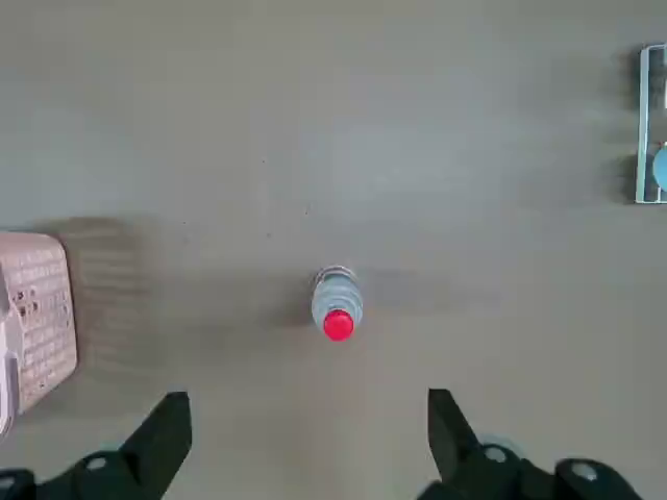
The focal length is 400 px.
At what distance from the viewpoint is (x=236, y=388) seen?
66.0 centimetres

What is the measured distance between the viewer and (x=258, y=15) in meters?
0.60

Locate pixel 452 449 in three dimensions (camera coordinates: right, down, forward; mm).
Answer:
(32, 54, 109)

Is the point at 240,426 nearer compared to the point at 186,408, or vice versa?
the point at 186,408

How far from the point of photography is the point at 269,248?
63.5 cm

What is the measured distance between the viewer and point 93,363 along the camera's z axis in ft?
2.16

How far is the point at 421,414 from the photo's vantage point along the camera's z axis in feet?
2.16

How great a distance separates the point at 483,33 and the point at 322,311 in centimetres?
47.8

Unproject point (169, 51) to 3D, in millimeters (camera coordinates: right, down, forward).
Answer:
(-250, -303, 605)

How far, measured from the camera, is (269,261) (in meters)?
0.64

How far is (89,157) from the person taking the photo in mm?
624

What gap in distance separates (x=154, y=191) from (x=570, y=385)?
0.73 m

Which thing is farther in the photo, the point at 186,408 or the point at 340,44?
the point at 340,44

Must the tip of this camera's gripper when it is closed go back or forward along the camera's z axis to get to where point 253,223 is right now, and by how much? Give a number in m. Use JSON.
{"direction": "forward", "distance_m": 0.475}

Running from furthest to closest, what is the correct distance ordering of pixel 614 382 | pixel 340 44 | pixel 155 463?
pixel 614 382
pixel 340 44
pixel 155 463

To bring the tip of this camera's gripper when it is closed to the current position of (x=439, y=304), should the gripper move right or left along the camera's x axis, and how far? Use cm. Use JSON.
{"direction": "right", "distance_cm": 17.4}

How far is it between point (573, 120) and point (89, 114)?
0.74 metres

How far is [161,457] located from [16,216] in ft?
2.29

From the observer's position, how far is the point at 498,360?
25.51 inches

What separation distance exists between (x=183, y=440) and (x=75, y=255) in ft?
2.03

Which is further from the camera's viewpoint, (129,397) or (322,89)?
(129,397)

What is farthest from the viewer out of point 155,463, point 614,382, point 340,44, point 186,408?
point 614,382

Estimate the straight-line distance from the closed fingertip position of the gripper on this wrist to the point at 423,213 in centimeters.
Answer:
50.5

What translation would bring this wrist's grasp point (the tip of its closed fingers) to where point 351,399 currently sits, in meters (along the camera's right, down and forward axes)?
(0.036, 0.187, 0.503)

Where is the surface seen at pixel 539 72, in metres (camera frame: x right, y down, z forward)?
(0.306, -0.269, 0.600)

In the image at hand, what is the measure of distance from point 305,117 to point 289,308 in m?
0.30

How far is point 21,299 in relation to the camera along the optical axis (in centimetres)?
52.1
